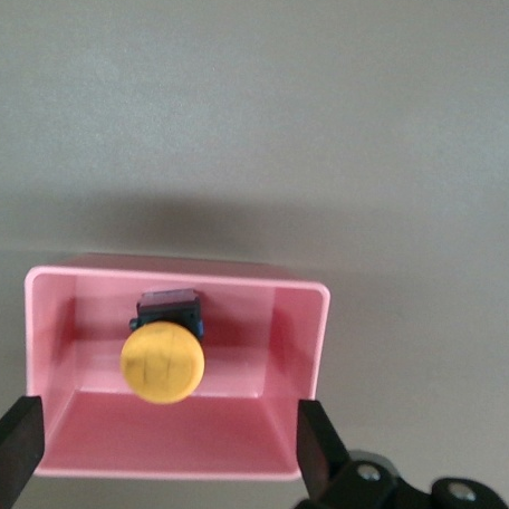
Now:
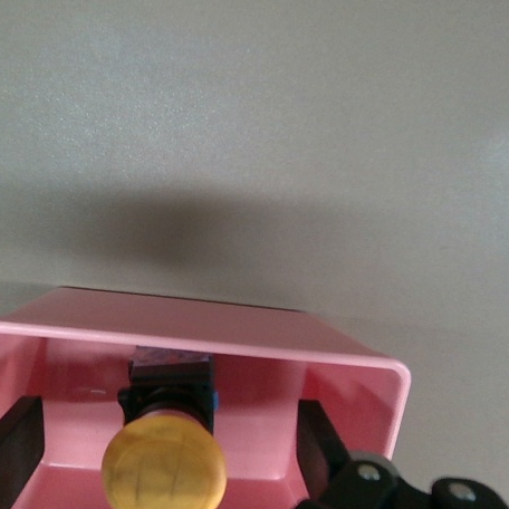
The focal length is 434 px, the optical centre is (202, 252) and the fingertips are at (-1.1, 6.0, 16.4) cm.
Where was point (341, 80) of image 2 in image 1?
[285, 86]
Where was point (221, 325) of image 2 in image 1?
[199, 269]
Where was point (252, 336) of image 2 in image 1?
[219, 274]
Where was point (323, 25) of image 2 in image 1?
[269, 46]
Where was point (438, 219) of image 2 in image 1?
[368, 189]
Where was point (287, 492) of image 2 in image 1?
[264, 406]
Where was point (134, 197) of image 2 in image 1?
[135, 182]
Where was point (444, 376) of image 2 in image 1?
[382, 311]
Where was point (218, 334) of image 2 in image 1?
[195, 273]
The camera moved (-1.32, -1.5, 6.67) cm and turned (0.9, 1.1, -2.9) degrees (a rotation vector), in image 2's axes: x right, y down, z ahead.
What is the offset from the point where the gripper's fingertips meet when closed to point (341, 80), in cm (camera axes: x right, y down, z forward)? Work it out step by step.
Match in image 1: (285, 86)
Lens distortion: small
Without the rotation = (285, 86) rotated by (-0.9, -1.1, 2.9) degrees = (284, 99)
Parallax in x = 284 - 341 = -57 px
Pixels from centre = 284 - 202 = 82 px
Depth = (focal length × move right - pixels from centre × move ahead) / parallax = (434 × (-1.32) - 82 × 6.67) / (-57) = (-572.88 - 546.94) / (-57) = -1119.82 / (-57) = 19.6 cm
Right of the camera = (x - centre x) × depth / focal length = (341 - 202) × 19.6 / 434 = 6.3 cm
Down from the camera = (y - centre y) × depth / focal length = (80 - 252) × 19.6 / 434 = -7.8 cm
Offset = (right, down, depth) - fingertips = (6.3, -7.8, 19.6) - (-1.1, 6.0, 16.4) = (7.4, -13.8, 3.2) cm
Between the fingers? no
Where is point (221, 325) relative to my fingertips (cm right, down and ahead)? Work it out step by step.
Match in image 1: (199, 269)
Lens distortion: small
Without the rotation = (199, 269) rotated by (-0.9, -1.1, 2.9) degrees = (190, 275)
Parallax in y = 275 - 325 = -50 px
Pixels from centre = 275 - 252 = 23 px
Depth = (focal length × move down - pixels from centre × move ahead) / parallax = (434 × (-1.5) - 23 × 6.67) / (-50) = (-651 - 153.41) / (-50) = -804.41 / (-50) = 16.1 cm
Right of the camera = (x - centre x) × depth / focal length = (221 - 202) × 16.1 / 434 = 0.7 cm
Down from the camera = (y - centre y) × depth / focal length = (325 - 252) × 16.1 / 434 = 2.7 cm
Offset = (right, down, depth) - fingertips = (0.7, 2.7, 16.1) - (-1.1, 6.0, 16.4) = (1.8, -3.3, -0.3) cm
Between the fingers? no
